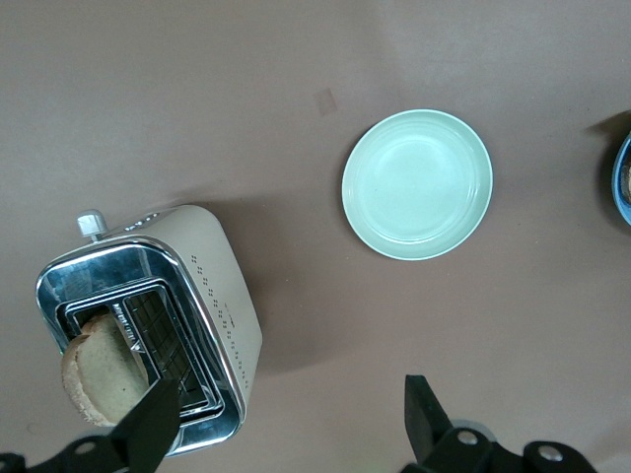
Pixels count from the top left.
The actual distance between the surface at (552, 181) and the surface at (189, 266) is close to 490 mm.
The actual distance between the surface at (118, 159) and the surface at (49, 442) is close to 492 mm.
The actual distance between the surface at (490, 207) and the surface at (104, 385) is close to 513 mm.
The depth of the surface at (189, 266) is 373 mm.
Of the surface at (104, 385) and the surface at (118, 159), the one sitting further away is the surface at (118, 159).
